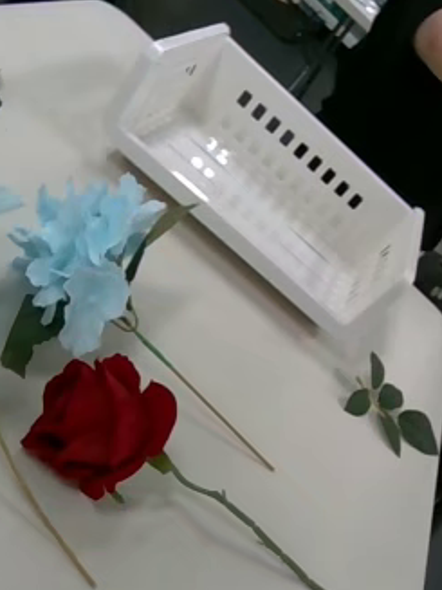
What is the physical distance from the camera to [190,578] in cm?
46.0

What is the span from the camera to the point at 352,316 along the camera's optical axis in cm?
77.8

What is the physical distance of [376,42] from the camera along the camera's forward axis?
4.068ft

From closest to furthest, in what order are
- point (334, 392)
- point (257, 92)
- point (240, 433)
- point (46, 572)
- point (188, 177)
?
point (46, 572) → point (240, 433) → point (334, 392) → point (188, 177) → point (257, 92)

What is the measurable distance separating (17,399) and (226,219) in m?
0.36

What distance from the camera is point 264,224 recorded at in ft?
2.95

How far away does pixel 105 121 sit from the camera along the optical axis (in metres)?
0.77

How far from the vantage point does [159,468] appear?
19.05 inches

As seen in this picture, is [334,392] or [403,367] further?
[403,367]

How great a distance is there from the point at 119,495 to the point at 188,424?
0.11 meters

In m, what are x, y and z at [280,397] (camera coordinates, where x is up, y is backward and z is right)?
(-0.100, -0.676, 0.058)

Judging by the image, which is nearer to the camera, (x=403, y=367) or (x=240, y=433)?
(x=240, y=433)

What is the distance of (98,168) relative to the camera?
0.76m

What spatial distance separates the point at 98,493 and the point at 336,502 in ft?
0.83

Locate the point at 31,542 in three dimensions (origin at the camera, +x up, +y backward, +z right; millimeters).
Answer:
(-148, -410, -113)

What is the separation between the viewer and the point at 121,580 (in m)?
0.43

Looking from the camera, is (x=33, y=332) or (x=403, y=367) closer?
(x=33, y=332)

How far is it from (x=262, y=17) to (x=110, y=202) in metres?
4.70

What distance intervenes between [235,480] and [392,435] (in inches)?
10.40

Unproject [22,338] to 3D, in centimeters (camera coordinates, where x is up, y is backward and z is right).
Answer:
(-3.1, -49.5, -13.7)

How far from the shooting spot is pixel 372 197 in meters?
0.97

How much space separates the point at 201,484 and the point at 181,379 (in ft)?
0.34

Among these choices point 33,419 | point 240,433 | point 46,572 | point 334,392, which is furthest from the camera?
point 334,392
